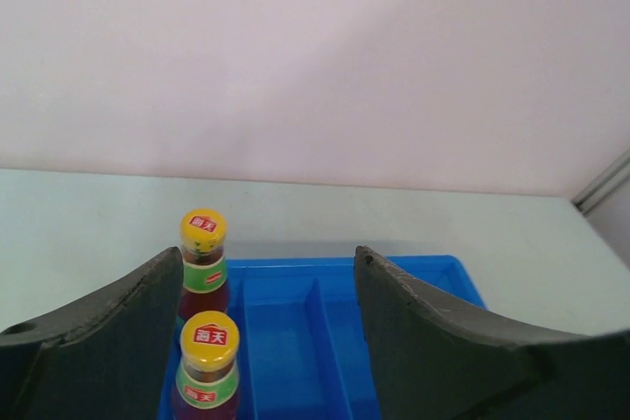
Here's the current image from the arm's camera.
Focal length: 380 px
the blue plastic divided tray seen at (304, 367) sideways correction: Right: 0.037 metres.
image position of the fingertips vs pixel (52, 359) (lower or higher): Higher.
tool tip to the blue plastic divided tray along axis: 0.047 metres.
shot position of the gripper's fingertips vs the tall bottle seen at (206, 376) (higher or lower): Higher.
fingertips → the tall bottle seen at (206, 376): 0.115 metres.
